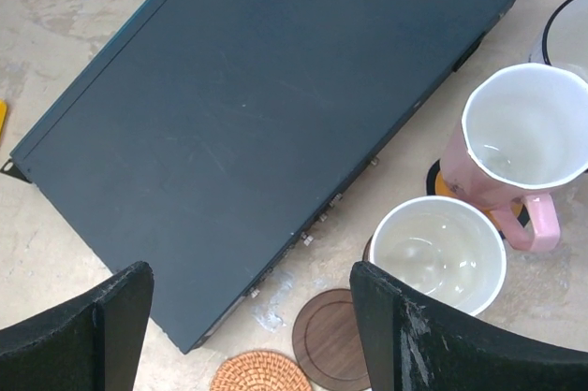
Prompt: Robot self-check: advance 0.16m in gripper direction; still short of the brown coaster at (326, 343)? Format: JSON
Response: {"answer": false}

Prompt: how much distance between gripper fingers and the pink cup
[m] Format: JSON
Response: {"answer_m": 0.261}

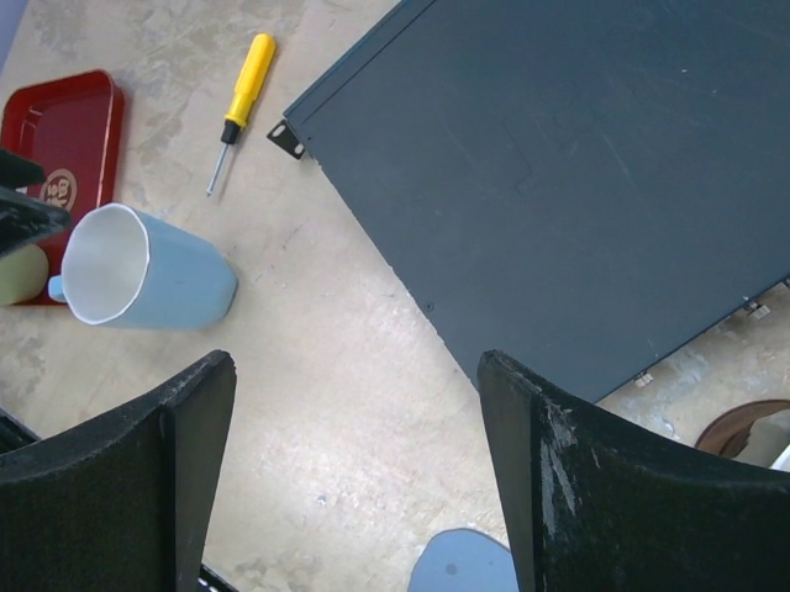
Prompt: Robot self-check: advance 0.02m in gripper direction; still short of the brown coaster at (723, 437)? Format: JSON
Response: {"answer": true}

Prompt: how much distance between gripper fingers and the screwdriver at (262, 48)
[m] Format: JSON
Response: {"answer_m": 0.392}

